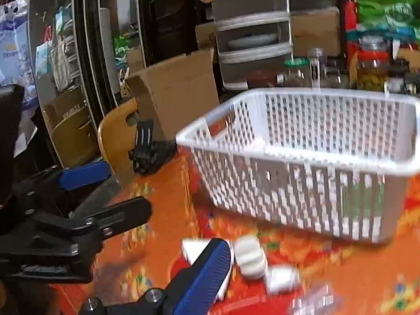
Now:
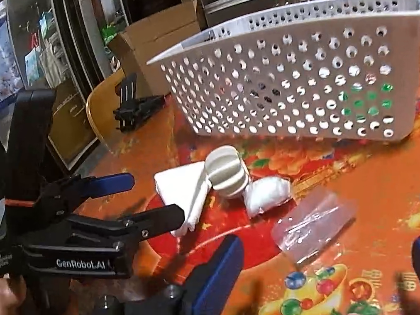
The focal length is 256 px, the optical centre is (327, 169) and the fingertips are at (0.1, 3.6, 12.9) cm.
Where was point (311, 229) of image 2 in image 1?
[313, 308]
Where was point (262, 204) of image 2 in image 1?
[279, 289]
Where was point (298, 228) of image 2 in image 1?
[304, 307]
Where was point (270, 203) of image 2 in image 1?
[285, 289]
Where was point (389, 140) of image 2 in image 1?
[375, 242]
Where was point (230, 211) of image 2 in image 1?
[250, 284]
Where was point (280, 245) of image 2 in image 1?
out of view
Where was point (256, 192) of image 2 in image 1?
[274, 279]
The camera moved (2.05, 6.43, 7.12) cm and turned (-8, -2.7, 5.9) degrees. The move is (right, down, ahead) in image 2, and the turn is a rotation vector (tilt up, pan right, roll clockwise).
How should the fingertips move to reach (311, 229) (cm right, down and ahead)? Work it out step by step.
In image 1: (313, 308)
Lens distortion: too large to triangulate
Depth ≈ 16.8 cm
Right of the camera = (x - centre x) × depth / focal length = (311 - 327) × 16.8 / 256 = -1.1 cm
Down from the camera = (y - centre y) × depth / focal length = (229 - 169) × 16.8 / 256 = 3.9 cm
From the fingertips = (right, down, depth) - fingertips = (-1.1, 3.9, 16.8) - (0.1, 3.6, 12.9) = (-1.2, 0.3, 3.9) cm
Between the fingers? no
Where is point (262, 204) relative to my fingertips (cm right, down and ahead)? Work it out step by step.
In image 1: (279, 289)
Lens distortion: too large to triangulate
Depth ≈ 18.4 cm
Right of the camera ≈ -4.8 cm
Down from the camera ≈ 2.6 cm
From the fingertips = (right, down, depth) - fingertips = (-4.8, 2.6, 18.4) - (0.1, 3.6, 12.9) = (-4.9, -1.0, 5.5) cm
Between the fingers? no
